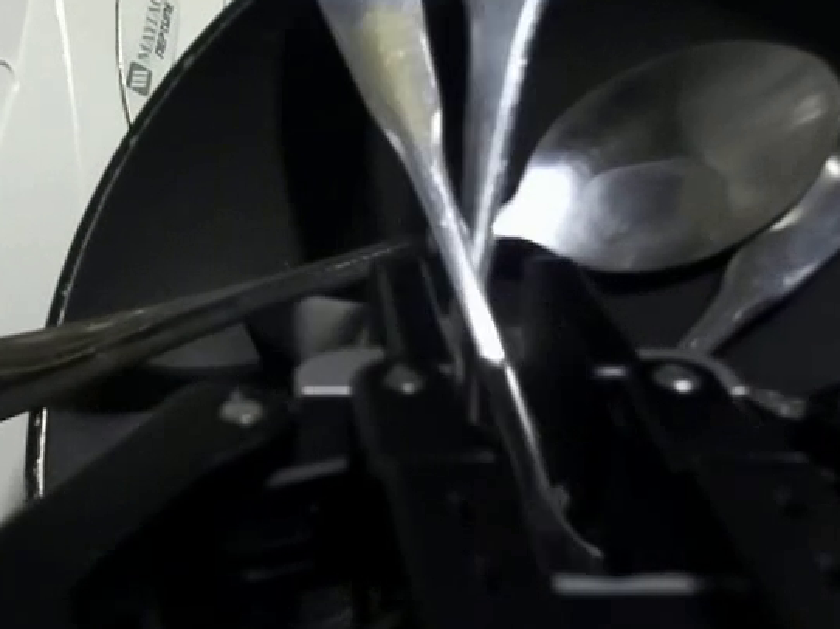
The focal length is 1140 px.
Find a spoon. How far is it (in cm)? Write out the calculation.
Pixel: (679, 157)
Edges: (521, 238), (837, 80)
Size in the image = sqrt((837 - 521)^2 + (238 - 80)^2) = 353 px
Actual size: about 5.9 cm
Distance from the camera = focal length * actual size / size in the image = 1140 * 5.9 / 353 = 19.1 cm
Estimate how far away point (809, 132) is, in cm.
19.1
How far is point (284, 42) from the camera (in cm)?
23.3
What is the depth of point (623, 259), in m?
0.199
